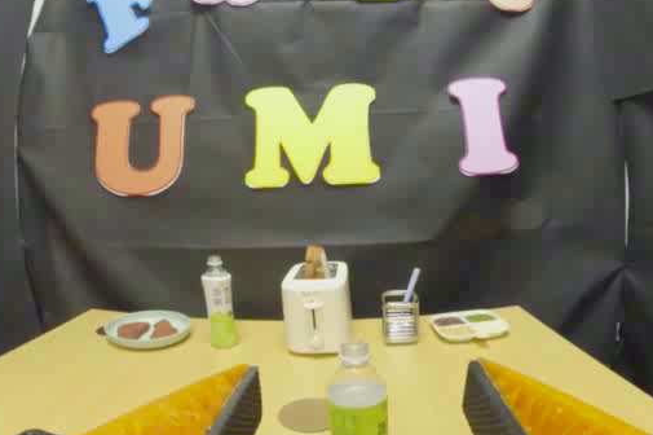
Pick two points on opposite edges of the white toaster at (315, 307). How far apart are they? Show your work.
Physical size ≈ 12.2 cm
Opposite edges: (284, 310), (350, 305)
Apparent size = √((350 − 284)² + (310 − 305)²) = 66 px
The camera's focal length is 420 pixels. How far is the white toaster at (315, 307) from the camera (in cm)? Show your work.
Distance from the camera = focal length × physical size / apparent size = 420 × 12.2 / 66 = 77.6 cm
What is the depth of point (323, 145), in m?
1.052
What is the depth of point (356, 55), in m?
1.065
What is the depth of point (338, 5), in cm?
106.4
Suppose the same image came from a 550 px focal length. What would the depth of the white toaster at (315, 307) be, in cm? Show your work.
Distance from the camera = focal length × physical size / apparent size = 550 × 12.2 / 66 = 101.7 cm
